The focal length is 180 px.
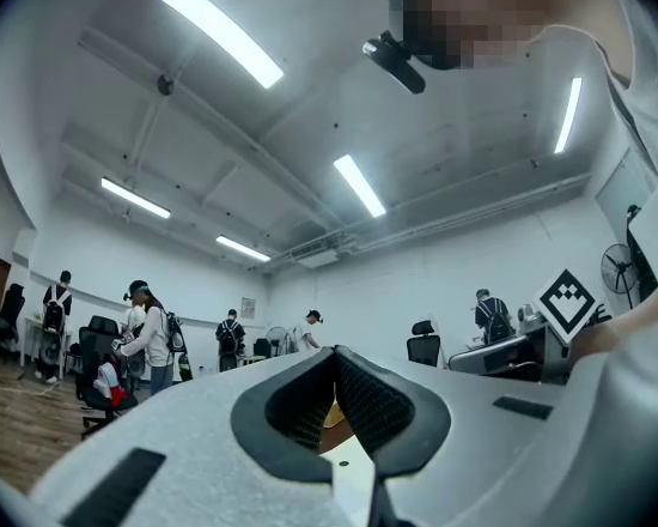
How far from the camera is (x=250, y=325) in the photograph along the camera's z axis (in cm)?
464.9

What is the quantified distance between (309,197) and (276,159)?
1.014 metres

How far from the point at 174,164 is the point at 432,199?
500.9cm

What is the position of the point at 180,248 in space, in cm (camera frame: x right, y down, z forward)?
(-349.2, -33.2, 353.6)

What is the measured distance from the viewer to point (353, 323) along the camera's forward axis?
3786mm

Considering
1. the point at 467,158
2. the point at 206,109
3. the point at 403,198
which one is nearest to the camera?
the point at 206,109

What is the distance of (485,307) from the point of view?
1.917 m

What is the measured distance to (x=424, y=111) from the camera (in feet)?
6.429

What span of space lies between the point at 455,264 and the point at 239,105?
4.330m

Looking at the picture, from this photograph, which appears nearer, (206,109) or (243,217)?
(206,109)

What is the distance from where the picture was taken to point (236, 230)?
359.5cm

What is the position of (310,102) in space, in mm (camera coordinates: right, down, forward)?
(-230, -1990, 1776)

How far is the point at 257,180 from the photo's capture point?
279.5cm

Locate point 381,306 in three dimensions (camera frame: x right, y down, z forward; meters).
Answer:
(1.069, 0.879, 3.604)

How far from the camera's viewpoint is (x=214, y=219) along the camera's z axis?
320.3 centimetres

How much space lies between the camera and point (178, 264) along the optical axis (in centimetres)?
345.9

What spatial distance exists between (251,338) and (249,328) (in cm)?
27.8

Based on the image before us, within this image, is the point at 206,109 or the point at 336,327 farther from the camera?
the point at 336,327

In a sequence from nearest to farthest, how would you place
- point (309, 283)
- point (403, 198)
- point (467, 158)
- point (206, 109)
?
point (206, 109) → point (467, 158) → point (403, 198) → point (309, 283)

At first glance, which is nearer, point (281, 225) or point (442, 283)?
point (442, 283)

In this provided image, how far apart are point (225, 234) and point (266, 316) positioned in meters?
2.701

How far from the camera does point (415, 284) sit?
336.3cm

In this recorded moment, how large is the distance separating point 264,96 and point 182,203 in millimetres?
2337
